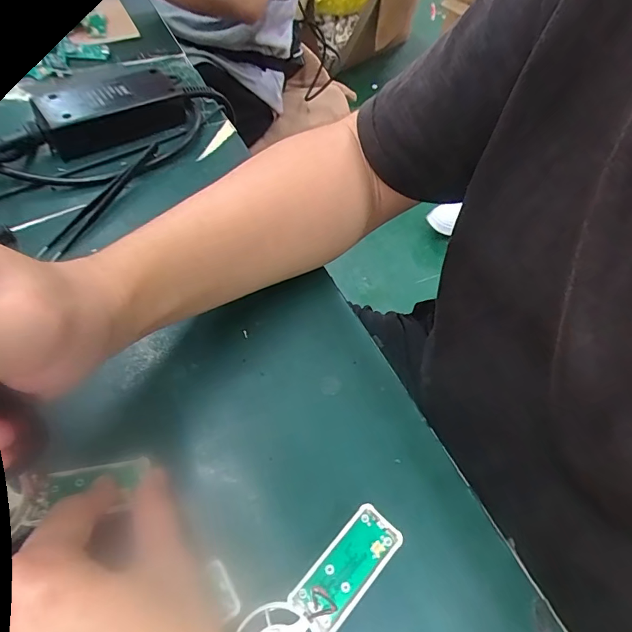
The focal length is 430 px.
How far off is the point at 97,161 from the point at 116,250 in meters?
0.219

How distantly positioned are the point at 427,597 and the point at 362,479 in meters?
0.062

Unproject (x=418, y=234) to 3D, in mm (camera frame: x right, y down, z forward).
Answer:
(103, -82, 430)

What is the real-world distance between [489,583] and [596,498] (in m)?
0.086

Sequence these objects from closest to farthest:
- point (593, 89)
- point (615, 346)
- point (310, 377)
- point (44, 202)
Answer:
1. point (593, 89)
2. point (615, 346)
3. point (310, 377)
4. point (44, 202)

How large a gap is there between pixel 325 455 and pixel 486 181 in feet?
0.630

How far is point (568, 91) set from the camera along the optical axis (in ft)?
0.673

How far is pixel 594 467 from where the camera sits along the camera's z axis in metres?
0.245

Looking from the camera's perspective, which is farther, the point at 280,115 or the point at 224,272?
the point at 280,115

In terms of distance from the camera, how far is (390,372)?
277 millimetres

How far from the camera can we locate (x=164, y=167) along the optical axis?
365 millimetres

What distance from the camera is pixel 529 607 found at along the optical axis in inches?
8.24

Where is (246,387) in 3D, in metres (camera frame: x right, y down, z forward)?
(-0.044, 0.045, 0.266)

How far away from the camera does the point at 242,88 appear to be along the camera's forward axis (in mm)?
718

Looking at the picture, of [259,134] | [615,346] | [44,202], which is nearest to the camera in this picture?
[615,346]

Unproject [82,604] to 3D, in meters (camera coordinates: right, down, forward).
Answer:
(-0.071, 0.088, 0.130)

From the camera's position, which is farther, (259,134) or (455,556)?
(259,134)

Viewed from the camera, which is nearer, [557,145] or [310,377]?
[557,145]

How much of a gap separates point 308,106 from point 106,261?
77.9 cm

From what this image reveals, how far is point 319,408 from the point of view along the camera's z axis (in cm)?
26.0

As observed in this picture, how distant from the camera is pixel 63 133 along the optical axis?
35.2cm

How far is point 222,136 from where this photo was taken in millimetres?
400

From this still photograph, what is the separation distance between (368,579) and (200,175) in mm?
331
